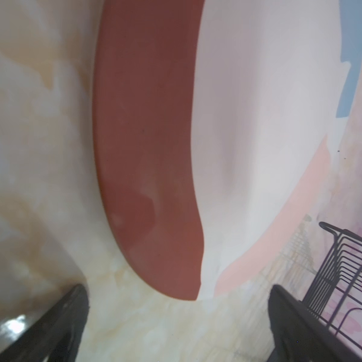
**Question:** What forward distance along the approach axis separates the fingertips from the pastel plate at 254,125? Tell me briefly.
**Answer:** Approx. 0.065 metres.

**Question:** Say the move that gets the fingers lined up with the pastel plate at 254,125. Reply in plain English.
**Answer:** 0.051 metres to the right and 0.060 metres up in the gripper frame.

